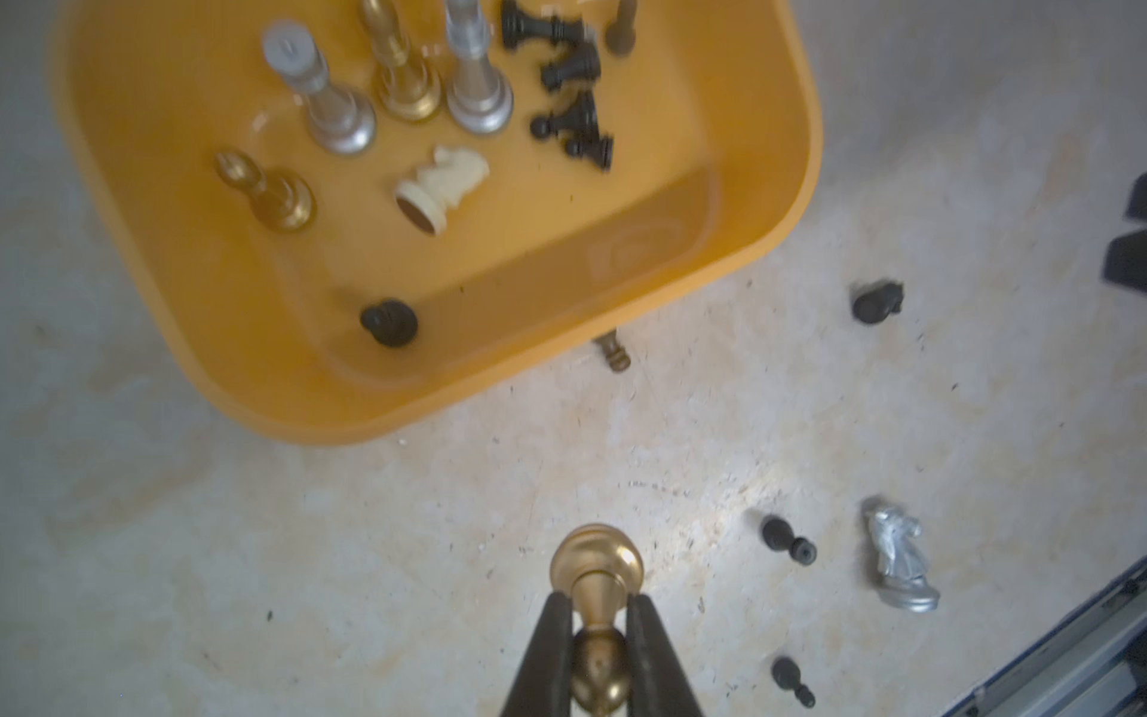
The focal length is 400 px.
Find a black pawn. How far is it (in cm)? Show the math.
Position in the image: (579, 66)
Edge pixels: (540, 76), (599, 58)
Size in the image = sqrt((599 - 540)^2 + (76 - 58)^2) = 62 px
True size ≈ 3.0 cm
Depth = focal length * true size / size in the image = 400 * 3.0 / 62 = 19.4 cm
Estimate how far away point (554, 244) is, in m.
0.202
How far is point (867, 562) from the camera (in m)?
0.236
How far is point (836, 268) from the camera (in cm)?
22.8
